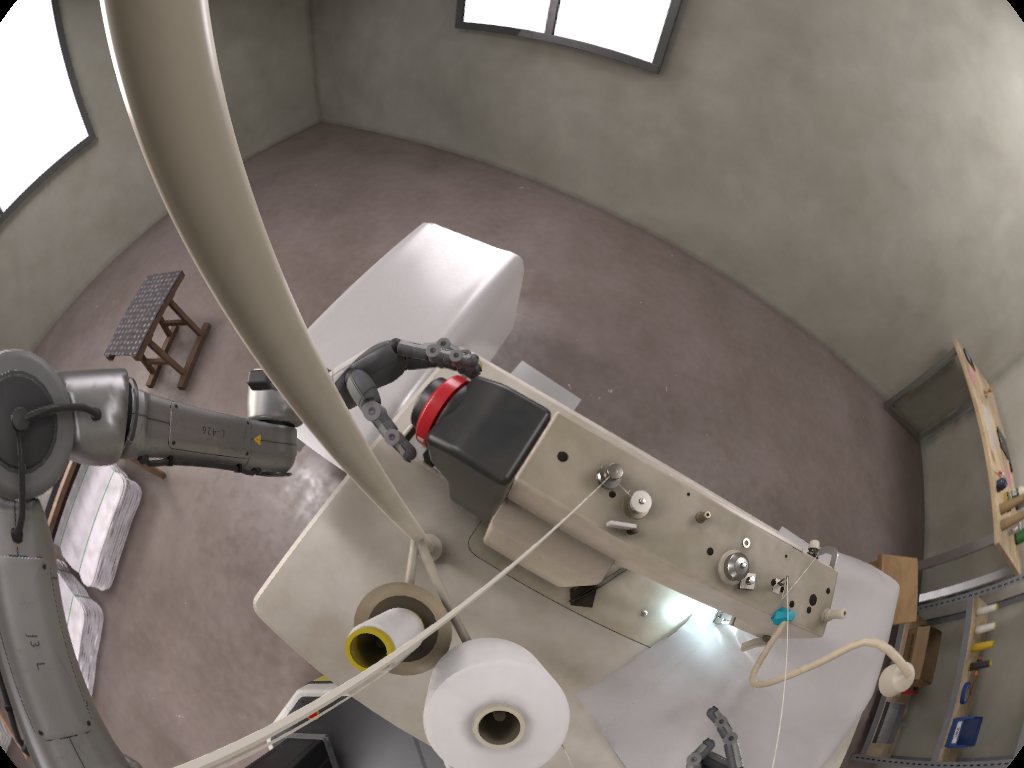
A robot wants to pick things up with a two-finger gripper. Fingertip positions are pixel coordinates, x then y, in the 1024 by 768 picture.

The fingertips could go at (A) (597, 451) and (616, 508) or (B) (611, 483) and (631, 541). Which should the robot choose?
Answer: A

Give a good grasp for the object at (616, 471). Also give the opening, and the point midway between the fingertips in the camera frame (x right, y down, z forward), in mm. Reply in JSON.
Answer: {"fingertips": [[595, 498], [619, 457]], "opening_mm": 49, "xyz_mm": [90, 87, 337]}

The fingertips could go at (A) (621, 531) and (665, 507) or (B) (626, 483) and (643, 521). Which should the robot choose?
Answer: B

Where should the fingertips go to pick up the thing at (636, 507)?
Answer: [[618, 507], [654, 500]]

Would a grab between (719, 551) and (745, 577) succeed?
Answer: No

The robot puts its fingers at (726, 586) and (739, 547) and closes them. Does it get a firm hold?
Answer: Yes

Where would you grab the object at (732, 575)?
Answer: [[719, 585], [751, 558]]

